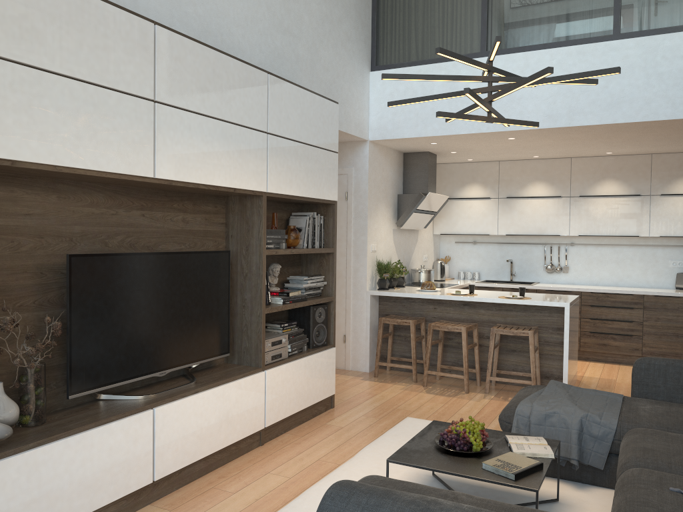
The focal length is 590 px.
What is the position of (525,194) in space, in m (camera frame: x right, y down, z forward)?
(2.30, -0.77, 7.39)

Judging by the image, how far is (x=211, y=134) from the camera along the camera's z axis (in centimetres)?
339

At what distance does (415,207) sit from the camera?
659 centimetres

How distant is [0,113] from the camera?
229 centimetres

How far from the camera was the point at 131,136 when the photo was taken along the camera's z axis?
113 inches

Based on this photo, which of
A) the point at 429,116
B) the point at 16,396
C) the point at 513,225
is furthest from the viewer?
the point at 513,225

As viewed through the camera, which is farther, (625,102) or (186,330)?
(625,102)

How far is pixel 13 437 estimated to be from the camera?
253 cm

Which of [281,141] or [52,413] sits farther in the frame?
[281,141]

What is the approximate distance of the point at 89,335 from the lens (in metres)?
2.92

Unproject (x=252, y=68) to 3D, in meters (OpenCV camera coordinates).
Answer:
(-0.56, -1.18, 3.72)

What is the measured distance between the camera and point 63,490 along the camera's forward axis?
8.49 feet

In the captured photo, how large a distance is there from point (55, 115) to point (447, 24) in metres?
4.25

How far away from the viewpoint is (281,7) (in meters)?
4.61

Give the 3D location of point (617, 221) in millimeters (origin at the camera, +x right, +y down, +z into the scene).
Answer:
(3231, -409, 6912)

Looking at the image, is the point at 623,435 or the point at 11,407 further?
the point at 623,435

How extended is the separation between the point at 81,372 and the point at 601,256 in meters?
6.31

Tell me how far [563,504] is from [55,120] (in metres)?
3.10

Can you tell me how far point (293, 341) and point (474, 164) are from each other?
432cm

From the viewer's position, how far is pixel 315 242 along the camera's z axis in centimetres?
471

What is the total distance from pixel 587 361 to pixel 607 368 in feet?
1.15

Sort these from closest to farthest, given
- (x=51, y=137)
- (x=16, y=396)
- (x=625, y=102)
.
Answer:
(x=51, y=137)
(x=16, y=396)
(x=625, y=102)

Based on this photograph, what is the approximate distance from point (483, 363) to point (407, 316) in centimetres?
90
